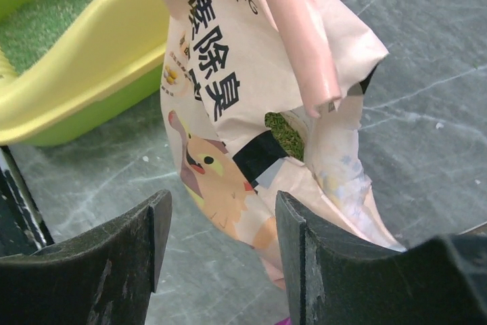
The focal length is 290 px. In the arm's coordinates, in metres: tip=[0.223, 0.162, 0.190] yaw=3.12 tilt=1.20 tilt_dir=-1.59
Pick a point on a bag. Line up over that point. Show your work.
Bag: pixel (246, 70)
Spot straight below the gripper: (229, 220)
Gap right in the image ≈ 0.012 m
Gap up in the image ≈ 0.061 m
Image right, in the arm's axes = (cos(yaw), sin(yaw)) = (cos(3.12), sin(3.12)) = (-1.000, 0.022)
Image up, in the arm's axes = (-sin(yaw), cos(yaw)) = (-0.022, -1.000)
Move = gap right × image right + gap up × image up = 0.012 × (-1.000, 0.022) + 0.061 × (-0.022, -1.000) = (-0.013, -0.061) m
New position = tip + move = (0.223, 0.162) + (-0.013, -0.061) = (0.210, 0.101) m
Length of the move = √((-0.013)² + (-0.061)²) = 0.062 m
Lined up already (within 0.02 m)? 0.062 ≥ 0.02, so no
